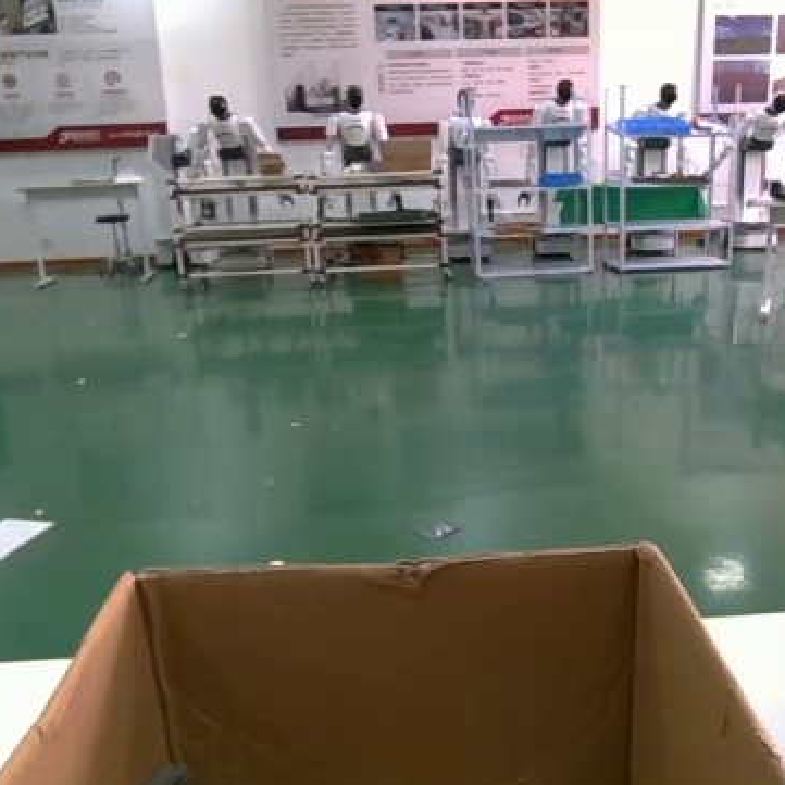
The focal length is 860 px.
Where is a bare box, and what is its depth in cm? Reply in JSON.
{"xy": [403, 716], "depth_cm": 41.4}
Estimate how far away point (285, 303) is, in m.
5.707
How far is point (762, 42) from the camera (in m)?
6.637
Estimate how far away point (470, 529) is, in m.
2.561
